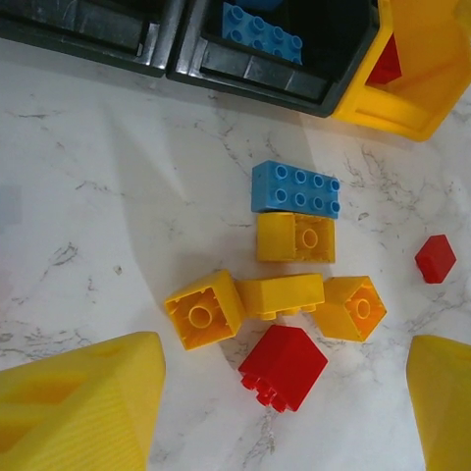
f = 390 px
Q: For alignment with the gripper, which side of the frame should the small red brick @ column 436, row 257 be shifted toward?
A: left
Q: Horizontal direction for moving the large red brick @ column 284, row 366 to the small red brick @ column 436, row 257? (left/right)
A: right
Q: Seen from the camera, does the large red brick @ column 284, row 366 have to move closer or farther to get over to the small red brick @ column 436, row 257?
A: farther
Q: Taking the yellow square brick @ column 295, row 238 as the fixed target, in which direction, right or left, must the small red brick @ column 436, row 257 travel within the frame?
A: left
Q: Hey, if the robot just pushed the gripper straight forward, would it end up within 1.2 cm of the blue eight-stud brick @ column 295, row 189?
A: No.
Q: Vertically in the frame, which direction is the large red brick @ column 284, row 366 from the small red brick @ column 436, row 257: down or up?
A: down
